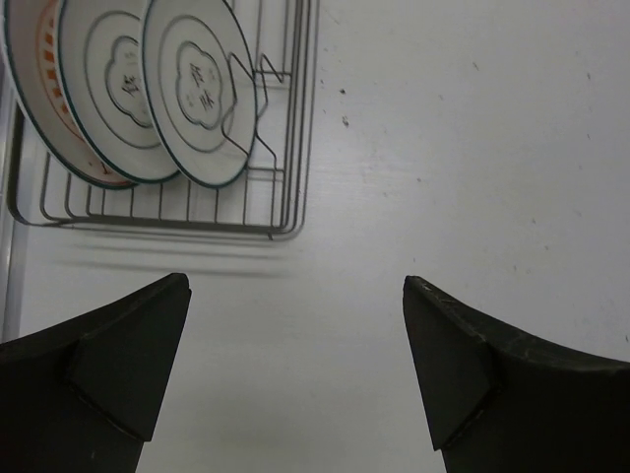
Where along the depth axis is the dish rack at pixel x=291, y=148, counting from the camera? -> 0.445 m
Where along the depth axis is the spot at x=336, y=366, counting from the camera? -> 0.430 m
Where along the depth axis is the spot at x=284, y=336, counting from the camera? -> 0.429 m
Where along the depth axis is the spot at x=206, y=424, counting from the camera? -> 0.419 m
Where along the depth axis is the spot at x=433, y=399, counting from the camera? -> 0.113 m
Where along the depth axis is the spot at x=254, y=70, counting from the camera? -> 0.450 m
